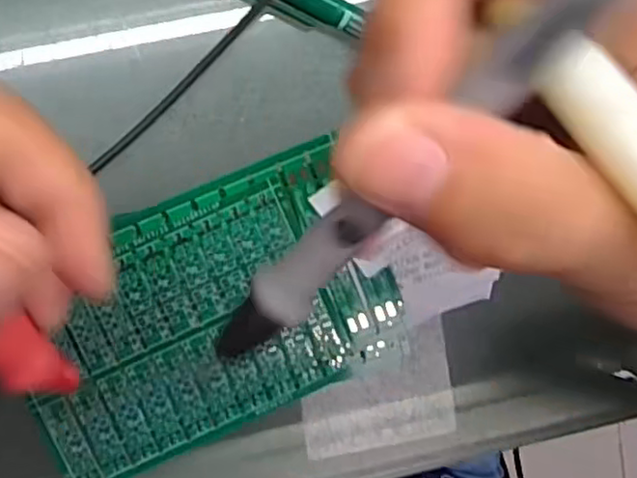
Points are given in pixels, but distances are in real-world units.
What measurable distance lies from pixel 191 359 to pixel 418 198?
126 millimetres

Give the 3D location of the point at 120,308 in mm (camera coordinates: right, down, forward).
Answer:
(-63, 22, 197)

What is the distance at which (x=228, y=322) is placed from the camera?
20.5 centimetres

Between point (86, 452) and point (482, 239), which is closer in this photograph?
point (482, 239)

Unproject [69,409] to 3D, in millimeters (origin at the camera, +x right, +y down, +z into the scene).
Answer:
(-79, 55, 197)

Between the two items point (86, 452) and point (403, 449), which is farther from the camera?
point (403, 449)

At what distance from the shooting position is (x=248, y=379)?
8.20 inches

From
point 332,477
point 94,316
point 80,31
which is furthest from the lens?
point 332,477

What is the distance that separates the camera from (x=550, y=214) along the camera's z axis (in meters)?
0.10

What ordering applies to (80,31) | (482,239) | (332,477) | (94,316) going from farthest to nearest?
(332,477)
(80,31)
(94,316)
(482,239)

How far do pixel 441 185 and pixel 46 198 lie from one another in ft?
0.23

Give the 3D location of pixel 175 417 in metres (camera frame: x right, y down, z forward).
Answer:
(-0.047, 0.058, 0.204)

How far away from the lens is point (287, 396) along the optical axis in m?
0.21

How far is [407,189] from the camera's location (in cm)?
9.8

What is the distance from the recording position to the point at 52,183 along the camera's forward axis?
115 mm

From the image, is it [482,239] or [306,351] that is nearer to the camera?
[482,239]

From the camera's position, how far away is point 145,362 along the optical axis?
200mm

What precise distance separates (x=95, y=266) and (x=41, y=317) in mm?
22

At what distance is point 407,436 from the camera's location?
27.6 cm

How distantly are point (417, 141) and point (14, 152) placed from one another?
70mm

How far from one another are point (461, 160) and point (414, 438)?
0.665ft

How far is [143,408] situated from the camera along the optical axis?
0.661 feet

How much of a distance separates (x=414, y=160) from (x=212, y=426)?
141mm
